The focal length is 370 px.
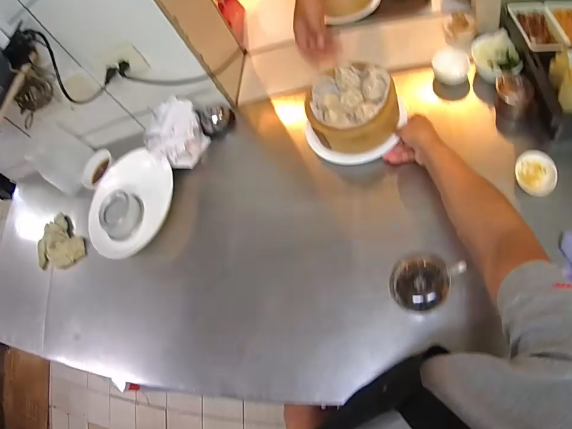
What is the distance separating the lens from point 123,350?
68.8 cm

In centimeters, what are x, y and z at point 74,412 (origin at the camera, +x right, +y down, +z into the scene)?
(-130.2, 119.3, 170.5)

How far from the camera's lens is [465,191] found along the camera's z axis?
0.407m

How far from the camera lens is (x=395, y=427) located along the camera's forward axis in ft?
0.827

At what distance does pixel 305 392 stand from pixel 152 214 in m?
0.456

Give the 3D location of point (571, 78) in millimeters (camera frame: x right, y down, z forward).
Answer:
(420, -201, 393)

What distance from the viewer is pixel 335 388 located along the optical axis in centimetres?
54.5

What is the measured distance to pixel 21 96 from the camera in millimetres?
674

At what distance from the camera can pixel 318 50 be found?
67.7 cm

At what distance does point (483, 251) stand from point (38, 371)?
2597mm

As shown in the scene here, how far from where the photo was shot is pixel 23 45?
54.4 cm

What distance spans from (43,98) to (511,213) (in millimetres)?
943

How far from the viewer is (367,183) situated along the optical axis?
614 millimetres

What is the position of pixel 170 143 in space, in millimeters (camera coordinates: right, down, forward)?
(-247, -147, 742)

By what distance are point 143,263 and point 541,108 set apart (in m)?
0.842

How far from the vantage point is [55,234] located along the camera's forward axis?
855mm

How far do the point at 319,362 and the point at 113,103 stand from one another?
71.7 centimetres
